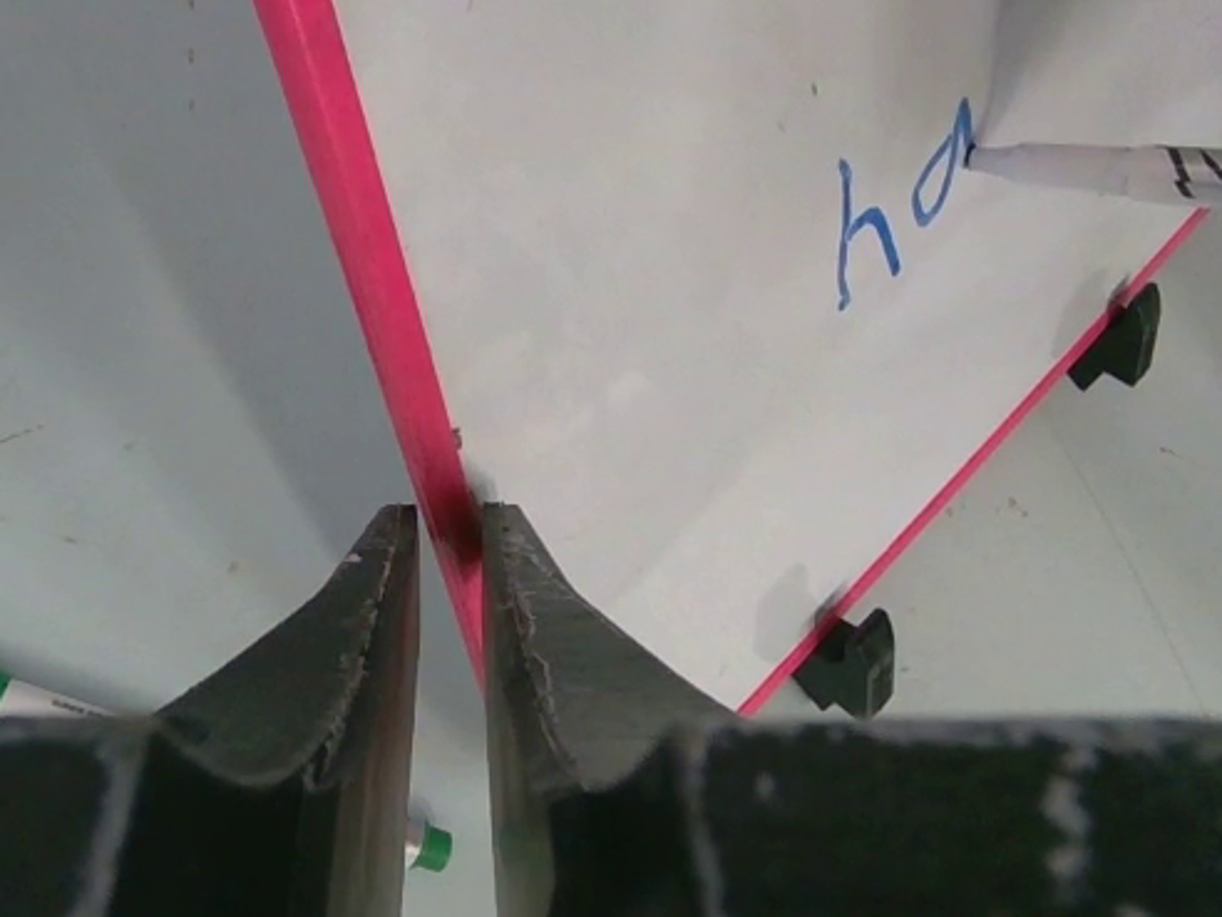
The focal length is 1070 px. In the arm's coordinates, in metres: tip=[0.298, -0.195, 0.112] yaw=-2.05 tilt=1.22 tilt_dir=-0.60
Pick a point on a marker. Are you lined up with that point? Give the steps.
Marker: at (1185, 177)
Where the gripper would land if lowered vertically: (305, 627)
Gap right in the picture: about 0.123 m
Gap up in the picture: about 0.063 m
Picture right, in the arm's axes = (cos(yaw), sin(yaw)) = (cos(-2.05), sin(-2.05)) = (-0.461, -0.887)
Picture up, in the arm's axes = (-sin(yaw), cos(yaw)) = (0.887, -0.461)
Move = gap right * picture right + gap up * picture up = 0.123 * (-0.461, -0.887) + 0.063 * (0.887, -0.461) = (-0.001, -0.138) m
New position = tip + move = (0.298, -0.195) + (-0.001, -0.138) = (0.297, -0.333) m
Length of the move = sqrt((-0.001)^2 + (-0.138)^2) = 0.138 m
Lined up (within 0.02 m)? 0.138 >= 0.02, so no
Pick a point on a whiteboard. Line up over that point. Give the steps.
Whiteboard: at (704, 11)
Where the gripper would land if lowered vertically: (305, 627)
Gap right in the picture: about 0.022 m
Gap up in the picture: about 0.061 m
Picture right, in the arm's axes = (cos(yaw), sin(yaw)) = (cos(-2.05), sin(-2.05)) = (-0.461, -0.887)
Picture up, in the arm's axes = (-sin(yaw), cos(yaw)) = (0.887, -0.461)
Move = gap right * picture right + gap up * picture up = 0.022 * (-0.461, -0.887) + 0.061 * (0.887, -0.461) = (0.044, -0.048) m
New position = tip + move = (0.298, -0.195) + (0.044, -0.048) = (0.342, -0.243) m
Length of the move = sqrt(0.044^2 + (-0.048)^2) = 0.065 m
Already lined up (within 0.02 m)? 0.065 >= 0.02, so no
